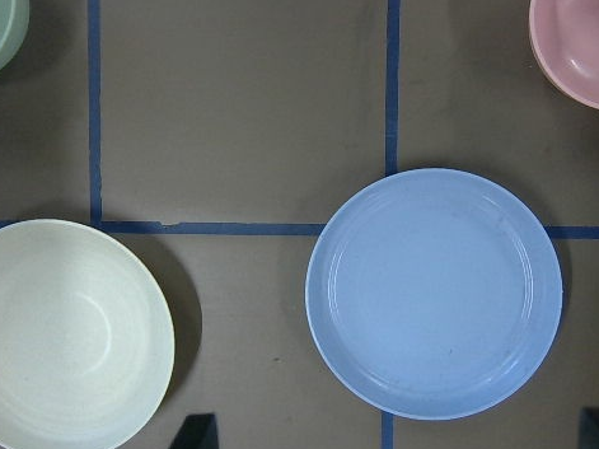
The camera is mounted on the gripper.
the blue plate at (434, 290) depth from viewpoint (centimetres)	48.7
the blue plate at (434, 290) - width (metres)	0.202
